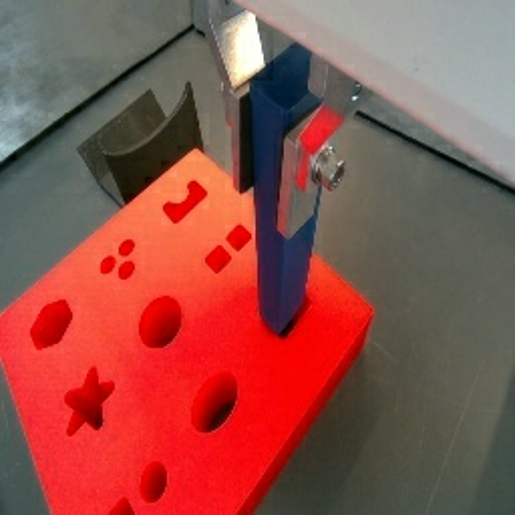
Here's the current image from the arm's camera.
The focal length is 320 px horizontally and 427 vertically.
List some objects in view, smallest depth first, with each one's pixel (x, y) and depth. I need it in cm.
red block with holes: [143, 373]; 23.5 cm
dark curved metal bracket: [141, 141]; 35.1 cm

